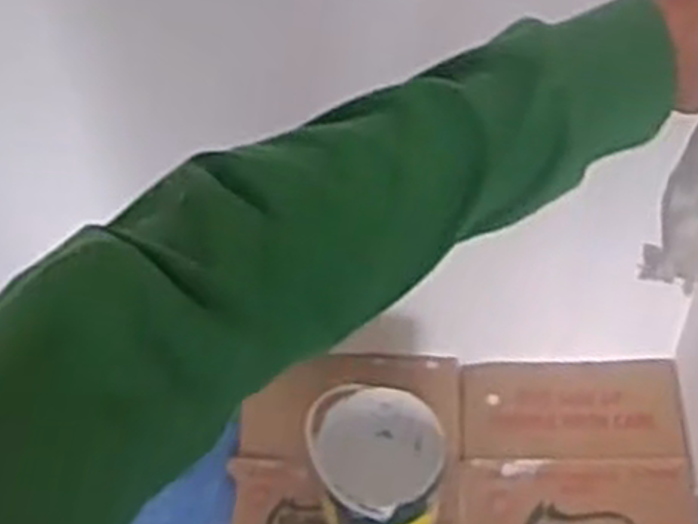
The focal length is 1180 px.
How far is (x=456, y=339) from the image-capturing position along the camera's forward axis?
6.059ft

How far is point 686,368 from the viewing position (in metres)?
1.722

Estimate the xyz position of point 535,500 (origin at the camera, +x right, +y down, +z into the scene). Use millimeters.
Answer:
(267, 340, 1683)

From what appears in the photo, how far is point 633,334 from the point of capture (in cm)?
176.7

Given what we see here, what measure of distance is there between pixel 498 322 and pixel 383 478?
13.03 inches

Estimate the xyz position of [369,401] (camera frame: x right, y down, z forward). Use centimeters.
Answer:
(2.9, 19.1, 162.9)

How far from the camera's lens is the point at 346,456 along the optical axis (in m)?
1.626

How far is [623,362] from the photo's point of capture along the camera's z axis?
1.791 m

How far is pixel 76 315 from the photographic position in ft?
1.163

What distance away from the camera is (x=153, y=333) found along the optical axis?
37.9cm

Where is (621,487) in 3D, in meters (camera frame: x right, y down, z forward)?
(0.390, 0.322, 1.677)

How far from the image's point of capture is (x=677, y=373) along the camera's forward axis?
1739 mm

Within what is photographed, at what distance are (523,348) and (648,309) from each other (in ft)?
0.656

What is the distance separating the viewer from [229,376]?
422 millimetres
